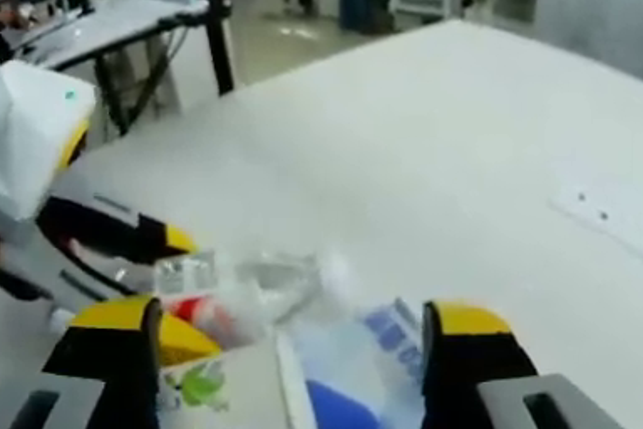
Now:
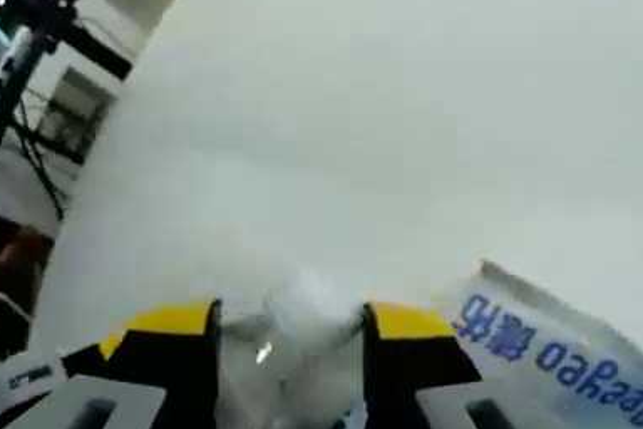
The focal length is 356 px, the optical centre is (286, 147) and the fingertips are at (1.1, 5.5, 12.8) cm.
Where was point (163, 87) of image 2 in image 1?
[264, 119]
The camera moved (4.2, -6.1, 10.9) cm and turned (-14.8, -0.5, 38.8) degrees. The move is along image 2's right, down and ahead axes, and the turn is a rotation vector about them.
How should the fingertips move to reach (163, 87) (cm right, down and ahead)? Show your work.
Same point in image 1: (264, 119)
Lens distortion: too large to triangulate
Estimated depth ~ 32.9 cm
Right of the camera ~ -12.0 cm
Down from the camera ~ -5.8 cm
Offset = (right, down, depth) - fingertips = (-12.0, -5.8, 32.9) - (1.1, 5.5, 12.8) = (-13.1, -11.3, 20.1) cm
Would the fingertips close on that exact spot? no
